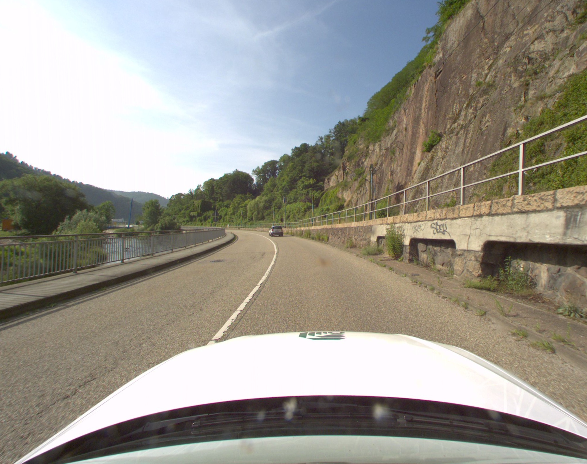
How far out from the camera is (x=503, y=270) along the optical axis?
5.63m

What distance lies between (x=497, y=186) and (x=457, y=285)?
1216 cm

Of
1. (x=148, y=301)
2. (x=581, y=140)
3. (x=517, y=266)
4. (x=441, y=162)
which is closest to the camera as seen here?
(x=517, y=266)

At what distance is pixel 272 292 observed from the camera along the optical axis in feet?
22.4

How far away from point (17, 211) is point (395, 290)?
9883 cm

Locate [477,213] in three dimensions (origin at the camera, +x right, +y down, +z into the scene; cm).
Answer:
(430, -43, 614)

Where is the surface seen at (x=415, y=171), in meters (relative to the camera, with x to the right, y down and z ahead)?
(13.62, -6.57, 29.75)

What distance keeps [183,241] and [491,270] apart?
56.4 feet

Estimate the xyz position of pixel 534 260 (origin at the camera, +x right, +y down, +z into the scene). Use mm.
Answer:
(4769, 562, 5127)

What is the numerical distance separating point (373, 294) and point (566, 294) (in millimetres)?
3344

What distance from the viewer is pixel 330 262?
39.0ft

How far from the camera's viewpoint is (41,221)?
74.0 metres

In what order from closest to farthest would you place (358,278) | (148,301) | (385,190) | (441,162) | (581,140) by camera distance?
1. (148,301)
2. (358,278)
3. (581,140)
4. (441,162)
5. (385,190)

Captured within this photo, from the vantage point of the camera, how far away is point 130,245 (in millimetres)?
12390

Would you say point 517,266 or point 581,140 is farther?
point 581,140

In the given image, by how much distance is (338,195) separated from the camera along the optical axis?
65.5 meters

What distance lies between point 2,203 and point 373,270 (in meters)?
93.7

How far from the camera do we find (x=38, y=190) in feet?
242

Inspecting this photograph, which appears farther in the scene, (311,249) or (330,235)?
(330,235)

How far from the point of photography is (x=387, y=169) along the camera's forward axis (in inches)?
1475

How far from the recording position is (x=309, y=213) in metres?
66.9

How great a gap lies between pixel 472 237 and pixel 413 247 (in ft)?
11.9

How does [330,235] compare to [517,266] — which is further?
[330,235]
